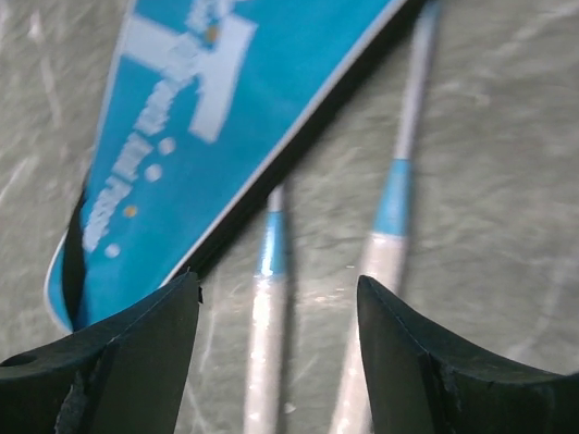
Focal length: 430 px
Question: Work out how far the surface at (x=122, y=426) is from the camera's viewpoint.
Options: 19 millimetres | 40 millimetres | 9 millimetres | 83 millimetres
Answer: 83 millimetres

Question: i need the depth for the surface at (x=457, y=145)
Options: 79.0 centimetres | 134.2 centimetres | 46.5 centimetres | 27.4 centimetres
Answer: 27.4 centimetres

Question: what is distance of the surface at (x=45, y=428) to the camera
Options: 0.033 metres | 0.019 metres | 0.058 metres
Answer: 0.058 metres

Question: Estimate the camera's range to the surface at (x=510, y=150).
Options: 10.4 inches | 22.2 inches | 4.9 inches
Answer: 10.4 inches

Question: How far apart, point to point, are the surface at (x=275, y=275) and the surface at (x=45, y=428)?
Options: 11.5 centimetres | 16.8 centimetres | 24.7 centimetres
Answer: 24.7 centimetres

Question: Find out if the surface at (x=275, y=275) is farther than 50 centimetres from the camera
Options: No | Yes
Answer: No

